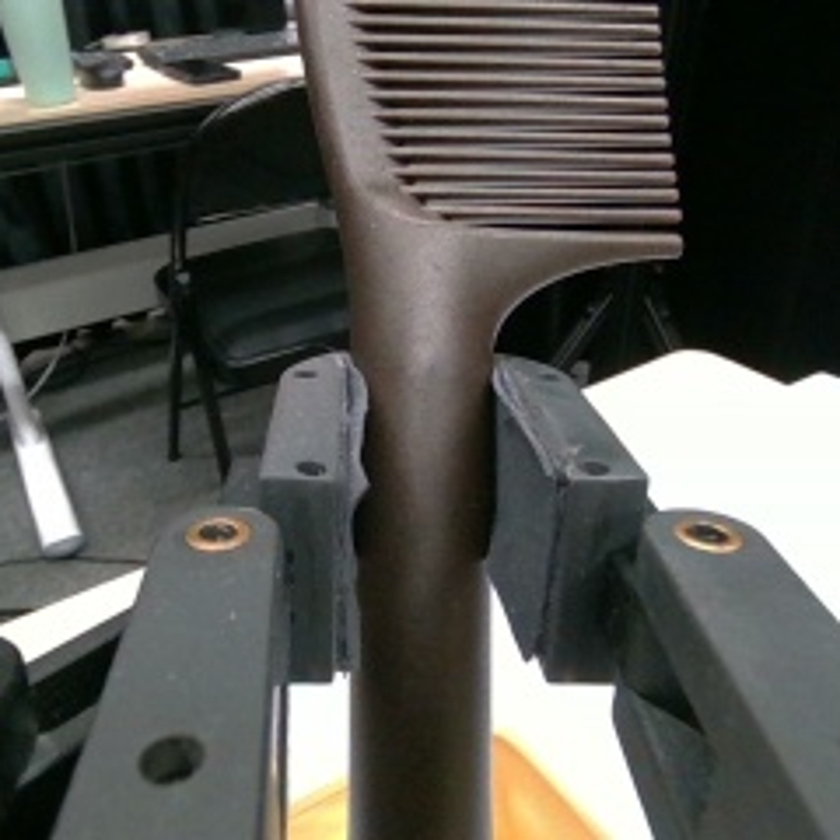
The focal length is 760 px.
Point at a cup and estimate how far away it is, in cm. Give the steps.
Pixel: (40, 71)
Endpoints: (11, 55), (69, 45)
Span in pixels = sqrt((69 - 11)^2 + (55 - 45)^2) = 59 px
Actual span ≈ 7.4 cm
Distance = focal length * actual span / span in pixels = 760 * 7.4 / 59 = 95.3 cm
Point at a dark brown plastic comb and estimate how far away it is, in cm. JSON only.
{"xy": [488, 103], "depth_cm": 10.2}
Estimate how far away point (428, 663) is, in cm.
9.9
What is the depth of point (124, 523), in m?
1.42
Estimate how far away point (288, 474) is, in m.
0.08
